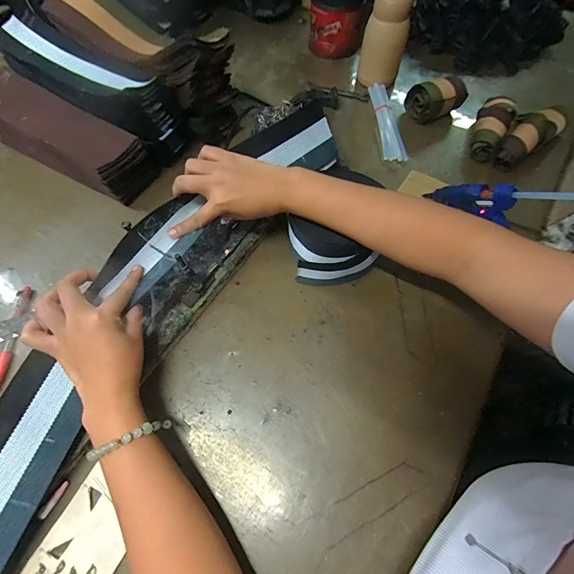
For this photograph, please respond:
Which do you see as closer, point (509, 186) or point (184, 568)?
point (184, 568)

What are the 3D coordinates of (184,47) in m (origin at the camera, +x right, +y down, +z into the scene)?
(-0.136, -0.320, 0.430)

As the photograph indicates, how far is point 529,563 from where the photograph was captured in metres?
0.206

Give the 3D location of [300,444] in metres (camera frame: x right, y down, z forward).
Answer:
(0.014, 0.171, 0.351)

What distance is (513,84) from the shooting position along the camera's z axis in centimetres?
60.4

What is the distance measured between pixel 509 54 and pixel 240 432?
0.923 m

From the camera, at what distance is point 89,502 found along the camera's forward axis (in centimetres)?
32.6

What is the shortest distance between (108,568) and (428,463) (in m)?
0.328

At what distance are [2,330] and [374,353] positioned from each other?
0.422 m

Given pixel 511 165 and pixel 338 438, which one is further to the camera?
pixel 511 165

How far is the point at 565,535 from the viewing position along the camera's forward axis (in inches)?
7.77

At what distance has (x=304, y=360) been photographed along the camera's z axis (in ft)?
1.283

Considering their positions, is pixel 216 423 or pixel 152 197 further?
pixel 152 197

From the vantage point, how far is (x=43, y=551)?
0.307 metres

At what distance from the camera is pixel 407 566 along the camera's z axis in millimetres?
303

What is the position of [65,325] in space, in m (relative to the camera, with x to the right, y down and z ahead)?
(-0.208, 0.036, 0.303)

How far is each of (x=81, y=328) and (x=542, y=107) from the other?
0.790 m

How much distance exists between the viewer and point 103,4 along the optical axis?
1.655 feet

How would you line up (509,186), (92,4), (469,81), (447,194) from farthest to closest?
(469,81) → (92,4) → (447,194) → (509,186)

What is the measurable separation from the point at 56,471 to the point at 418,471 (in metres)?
0.361

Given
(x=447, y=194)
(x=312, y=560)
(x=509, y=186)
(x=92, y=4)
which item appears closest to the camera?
(x=312, y=560)

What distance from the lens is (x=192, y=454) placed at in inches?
13.61

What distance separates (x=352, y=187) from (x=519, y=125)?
359mm
